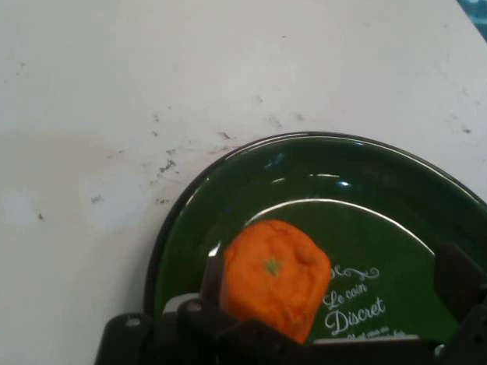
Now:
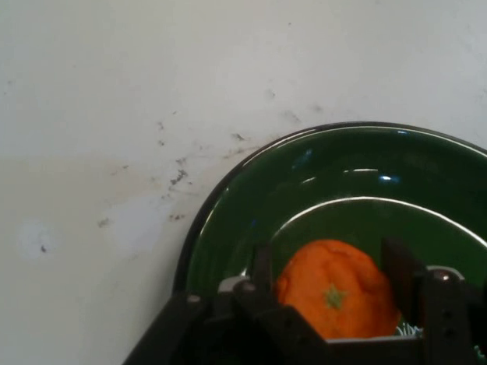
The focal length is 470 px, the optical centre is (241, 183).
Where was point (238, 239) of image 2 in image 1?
[212, 223]
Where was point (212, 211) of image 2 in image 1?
[192, 196]
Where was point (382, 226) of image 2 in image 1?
[338, 225]
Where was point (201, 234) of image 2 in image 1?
[180, 216]
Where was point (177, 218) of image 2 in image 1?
[162, 202]
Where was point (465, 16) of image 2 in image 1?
[445, 44]
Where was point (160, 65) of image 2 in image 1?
[162, 64]
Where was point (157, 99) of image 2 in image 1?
[155, 95]
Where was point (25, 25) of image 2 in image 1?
[44, 16]
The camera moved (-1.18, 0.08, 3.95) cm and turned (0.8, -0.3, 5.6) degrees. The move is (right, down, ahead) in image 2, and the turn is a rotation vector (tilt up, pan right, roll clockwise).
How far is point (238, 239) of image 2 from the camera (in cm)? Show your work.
Match in image 1: (212, 223)
Lens distortion: small
Corrected for the turn = (212, 223) rotated by (-0.8, 0.3, -5.6) degrees = (219, 232)
Parallax in x = 219 - 238 = -19 px
Pixels from centre = 219 - 241 = -22 px
Depth = (focal length · move right - pixels from centre · move ahead) / parallax = (470 · (-1.18) - (-22) · 3.95) / (-19) = (-554.6 - (-86.9)) / (-19) = -467.7 / (-19) = 24.6 cm
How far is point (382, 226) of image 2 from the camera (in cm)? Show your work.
Match in image 1: (338, 225)
Lens distortion: small
Corrected for the turn = (338, 225) rotated by (-0.8, 0.3, -5.6) degrees = (345, 222)
Parallax in x = 345 - 382 = -37 px
Pixels from centre = 345 - 241 = 104 px
Depth = (focal length · move right - pixels from centre · move ahead) / parallax = (470 · (-1.18) - 104 · 3.95) / (-37) = (-554.6 - 410.8) / (-37) = -965.4 / (-37) = 26.1 cm
